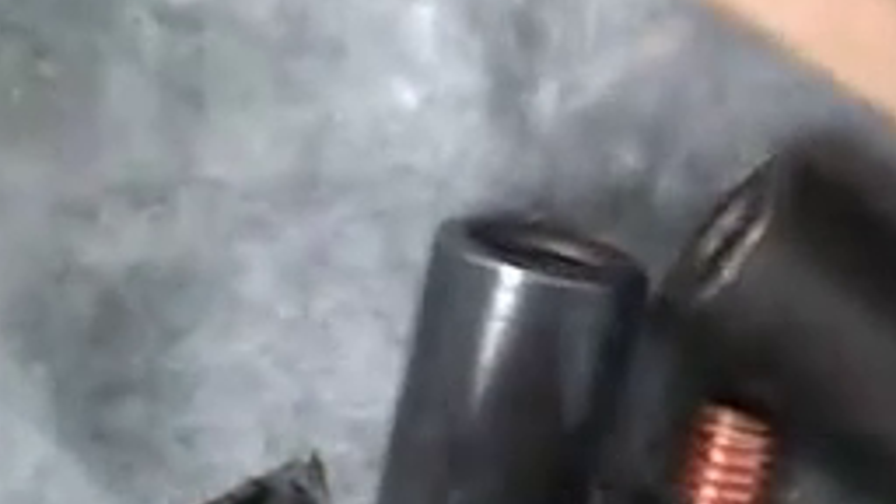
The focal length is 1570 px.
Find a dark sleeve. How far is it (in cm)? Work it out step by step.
Position in the image: (505, 421)
Opposite edges: (392, 422), (597, 468)
Apparent span = √((597 − 392)² + (468 − 422)²) = 210 px
Real span ≈ 1.7 cm
Distance from the camera = focal length × real span / apparent span = 1570 × 1.7 / 210 = 12.7 cm
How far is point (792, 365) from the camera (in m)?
0.124
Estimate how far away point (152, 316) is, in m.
0.136
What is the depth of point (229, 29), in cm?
13.3
